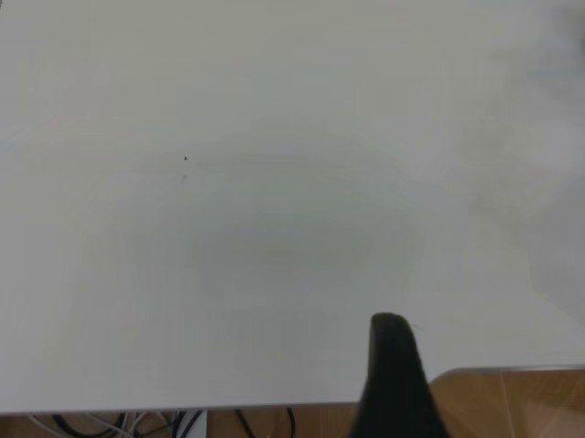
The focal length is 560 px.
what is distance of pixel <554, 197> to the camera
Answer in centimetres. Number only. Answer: 53.4
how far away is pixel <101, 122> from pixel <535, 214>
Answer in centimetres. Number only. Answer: 42.9
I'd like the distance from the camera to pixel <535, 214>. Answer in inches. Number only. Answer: 20.7
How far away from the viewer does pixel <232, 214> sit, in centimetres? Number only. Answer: 52.1
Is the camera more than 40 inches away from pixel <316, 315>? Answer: no
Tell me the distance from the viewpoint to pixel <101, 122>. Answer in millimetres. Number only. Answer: 562
